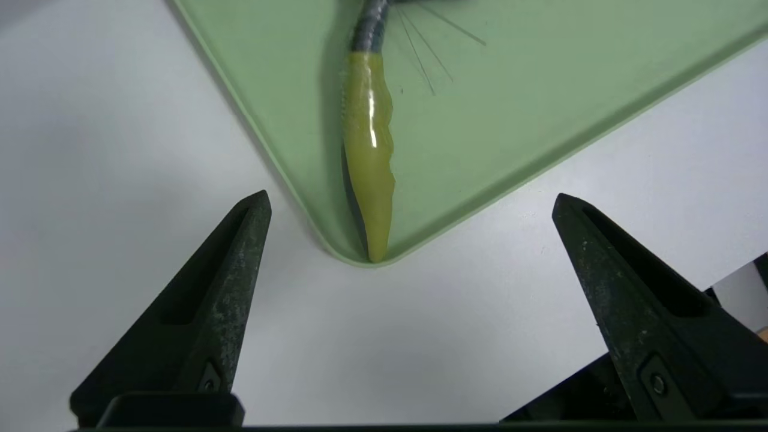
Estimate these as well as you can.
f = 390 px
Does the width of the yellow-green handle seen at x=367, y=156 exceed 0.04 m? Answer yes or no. no
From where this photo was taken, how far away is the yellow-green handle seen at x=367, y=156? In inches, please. about 8.3 in
